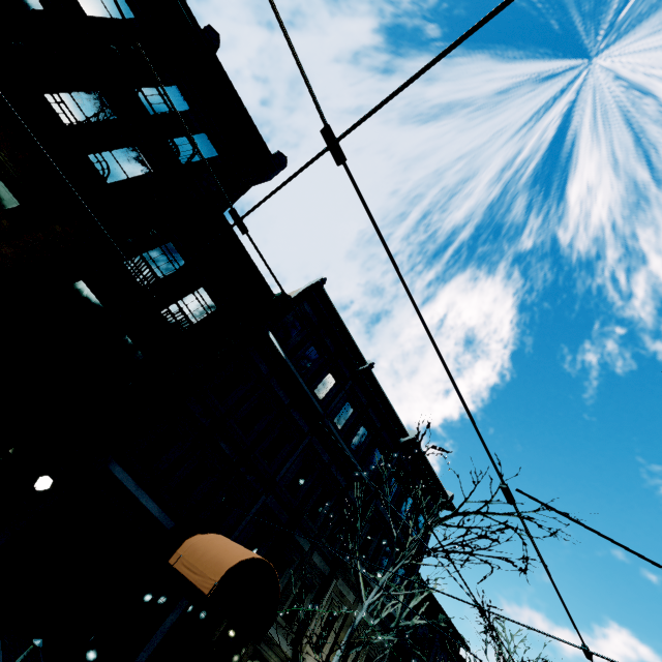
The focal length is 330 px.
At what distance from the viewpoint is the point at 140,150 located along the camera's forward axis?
11.2 metres

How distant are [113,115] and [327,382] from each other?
12524 mm

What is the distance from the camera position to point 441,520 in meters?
9.95

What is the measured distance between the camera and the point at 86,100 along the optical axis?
33.9 feet

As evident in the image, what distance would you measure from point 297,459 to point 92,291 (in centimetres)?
961

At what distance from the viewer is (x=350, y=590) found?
14102 mm

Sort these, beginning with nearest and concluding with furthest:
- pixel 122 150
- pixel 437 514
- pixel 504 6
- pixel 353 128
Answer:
pixel 504 6 → pixel 353 128 → pixel 122 150 → pixel 437 514

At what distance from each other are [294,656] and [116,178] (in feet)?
57.0

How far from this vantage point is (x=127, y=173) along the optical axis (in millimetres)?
10820

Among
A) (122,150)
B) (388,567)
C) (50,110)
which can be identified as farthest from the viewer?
(388,567)

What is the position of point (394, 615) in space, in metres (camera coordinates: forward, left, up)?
(15.27, -2.93, -13.14)

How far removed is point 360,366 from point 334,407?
2634 mm

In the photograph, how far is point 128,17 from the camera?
11.8m

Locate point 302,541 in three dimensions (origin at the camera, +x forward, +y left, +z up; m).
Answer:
(13.27, 1.14, -8.44)

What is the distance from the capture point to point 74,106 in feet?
33.1

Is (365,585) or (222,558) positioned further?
(365,585)

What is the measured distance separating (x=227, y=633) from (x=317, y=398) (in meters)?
8.52

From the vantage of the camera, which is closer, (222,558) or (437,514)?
(222,558)

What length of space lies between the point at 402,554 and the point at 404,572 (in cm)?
902

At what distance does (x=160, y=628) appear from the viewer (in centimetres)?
950

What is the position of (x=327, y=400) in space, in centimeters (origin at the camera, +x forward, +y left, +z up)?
(1573, 17, -332)

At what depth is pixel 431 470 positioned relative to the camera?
1898 cm

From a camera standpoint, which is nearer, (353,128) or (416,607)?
(353,128)
